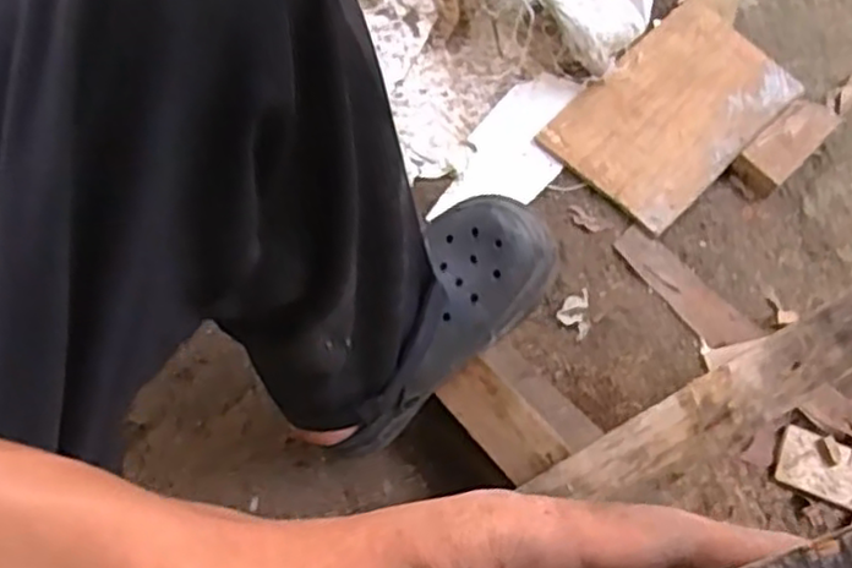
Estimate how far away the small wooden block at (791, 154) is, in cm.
89.6
